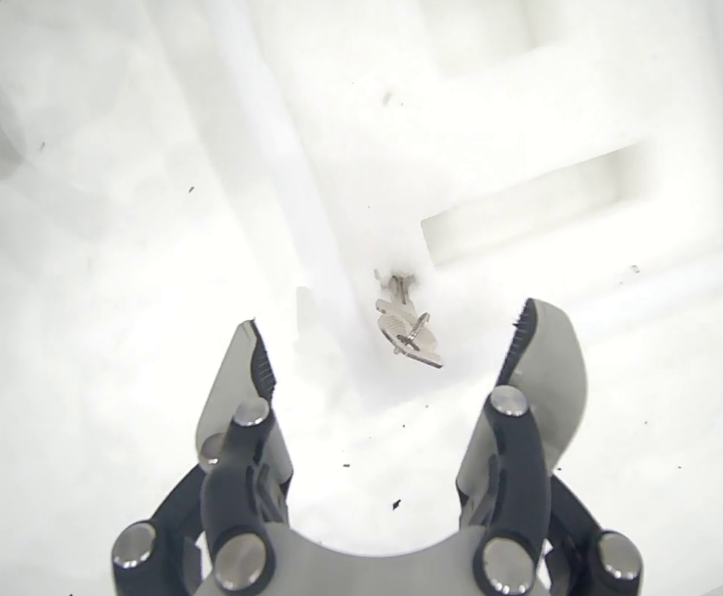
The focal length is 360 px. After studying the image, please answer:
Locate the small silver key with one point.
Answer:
(414, 340)

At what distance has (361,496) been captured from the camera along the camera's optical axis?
215 millimetres

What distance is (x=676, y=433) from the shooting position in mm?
198

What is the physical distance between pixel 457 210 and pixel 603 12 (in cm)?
9.8

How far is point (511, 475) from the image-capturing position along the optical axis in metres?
0.065

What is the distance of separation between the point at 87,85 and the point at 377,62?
0.467 feet

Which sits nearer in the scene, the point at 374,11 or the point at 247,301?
the point at 374,11

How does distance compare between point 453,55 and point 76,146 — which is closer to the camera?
point 453,55

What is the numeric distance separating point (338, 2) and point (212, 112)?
7.8 centimetres

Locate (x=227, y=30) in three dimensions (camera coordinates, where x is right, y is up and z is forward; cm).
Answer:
(-5.0, 9.9, 13.5)

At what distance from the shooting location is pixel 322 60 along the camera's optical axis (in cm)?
13.8

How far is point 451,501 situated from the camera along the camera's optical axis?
0.214 metres

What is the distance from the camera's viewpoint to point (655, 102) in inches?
5.34

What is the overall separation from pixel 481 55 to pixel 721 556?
385 mm

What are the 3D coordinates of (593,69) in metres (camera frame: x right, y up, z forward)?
(0.093, 0.093, 0.136)

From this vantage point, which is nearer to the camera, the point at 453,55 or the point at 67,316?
the point at 453,55

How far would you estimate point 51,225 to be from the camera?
189 mm

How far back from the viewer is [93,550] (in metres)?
0.233
